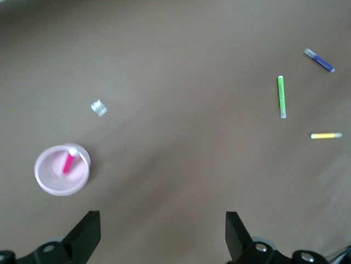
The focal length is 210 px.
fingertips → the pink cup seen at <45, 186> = 32.1 centimeters
